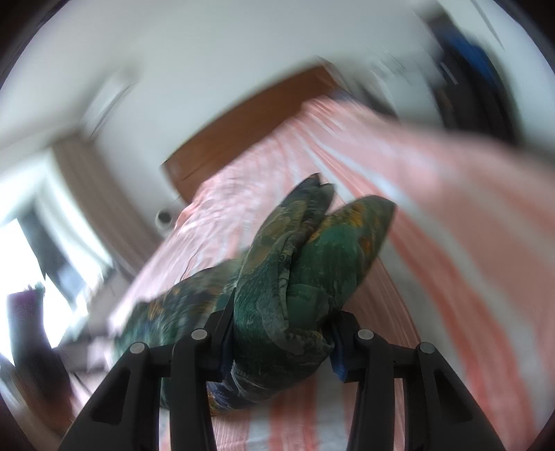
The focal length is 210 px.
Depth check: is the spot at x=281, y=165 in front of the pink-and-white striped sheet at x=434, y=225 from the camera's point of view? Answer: No
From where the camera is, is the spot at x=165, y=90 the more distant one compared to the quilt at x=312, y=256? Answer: Yes
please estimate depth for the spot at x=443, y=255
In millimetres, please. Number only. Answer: 199
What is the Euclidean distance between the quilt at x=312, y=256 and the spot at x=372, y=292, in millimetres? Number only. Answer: 156
